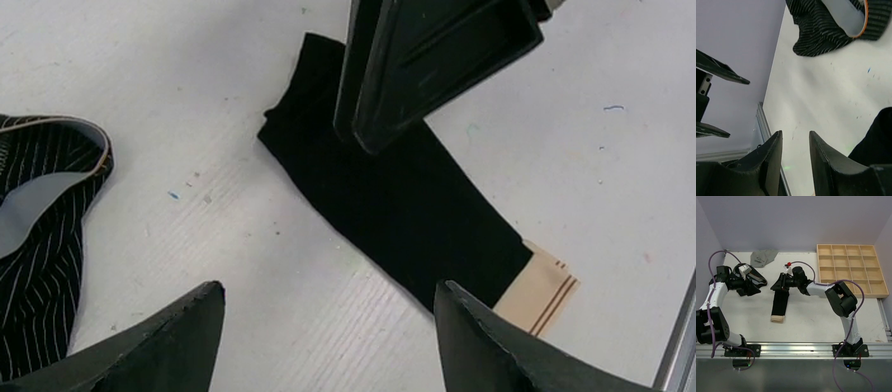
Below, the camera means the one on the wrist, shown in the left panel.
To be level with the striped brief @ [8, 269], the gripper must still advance 5 centimeters.
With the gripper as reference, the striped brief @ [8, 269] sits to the left.
